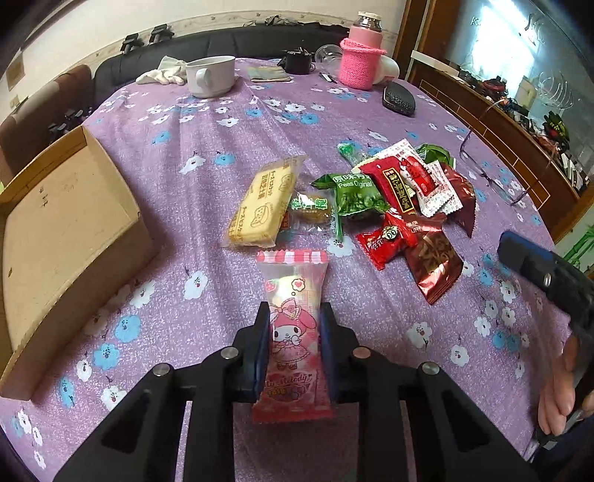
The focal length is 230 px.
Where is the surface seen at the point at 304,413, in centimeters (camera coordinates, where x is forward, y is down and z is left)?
(8.8, 7.8, -0.4)

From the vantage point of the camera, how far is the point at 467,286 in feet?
0.502

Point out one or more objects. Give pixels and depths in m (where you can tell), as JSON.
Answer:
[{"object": "pink cartoon-print plastic snack packet", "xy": [292, 334], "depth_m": 0.108}, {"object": "yellow biscuit pack", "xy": [261, 201], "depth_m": 0.154}, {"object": "open brown cardboard box", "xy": [62, 237]}]

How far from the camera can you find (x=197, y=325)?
120mm

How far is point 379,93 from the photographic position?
1.273 ft

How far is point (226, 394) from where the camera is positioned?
0.199 feet

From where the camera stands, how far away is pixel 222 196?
174 mm

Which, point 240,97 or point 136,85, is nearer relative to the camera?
point 240,97

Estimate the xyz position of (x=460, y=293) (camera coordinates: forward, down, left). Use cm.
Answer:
(14.9, 3.6, -13.5)

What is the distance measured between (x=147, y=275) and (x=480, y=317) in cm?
25.8

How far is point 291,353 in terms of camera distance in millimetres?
103

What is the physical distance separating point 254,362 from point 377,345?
82 mm

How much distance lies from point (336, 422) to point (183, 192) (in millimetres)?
201

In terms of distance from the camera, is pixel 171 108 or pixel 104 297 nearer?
pixel 104 297

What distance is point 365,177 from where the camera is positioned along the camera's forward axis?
0.162m

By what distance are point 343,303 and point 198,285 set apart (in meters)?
0.092

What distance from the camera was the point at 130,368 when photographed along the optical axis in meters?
0.096

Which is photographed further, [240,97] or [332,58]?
[332,58]
